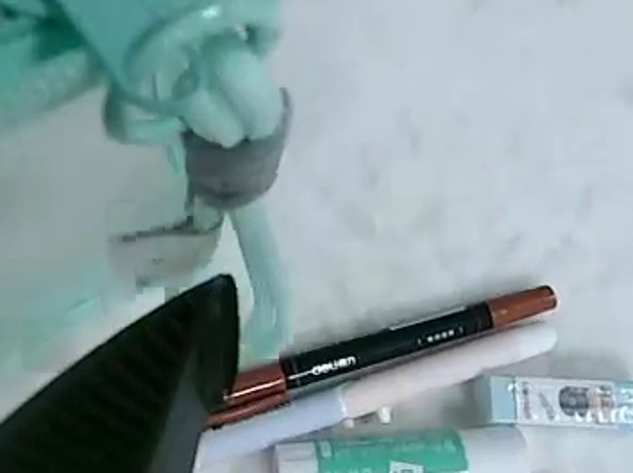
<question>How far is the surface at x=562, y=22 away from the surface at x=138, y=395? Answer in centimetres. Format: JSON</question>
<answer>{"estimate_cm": 27.9}</answer>
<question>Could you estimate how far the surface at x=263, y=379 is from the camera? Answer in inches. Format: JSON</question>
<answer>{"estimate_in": 11.1}</answer>
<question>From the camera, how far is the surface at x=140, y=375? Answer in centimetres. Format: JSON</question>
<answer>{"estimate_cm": 10.9}</answer>
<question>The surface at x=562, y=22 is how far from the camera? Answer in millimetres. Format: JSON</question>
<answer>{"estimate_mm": 330}</answer>
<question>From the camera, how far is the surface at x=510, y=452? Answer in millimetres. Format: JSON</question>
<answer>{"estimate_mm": 289}</answer>
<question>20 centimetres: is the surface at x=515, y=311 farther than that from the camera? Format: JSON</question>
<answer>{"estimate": true}</answer>
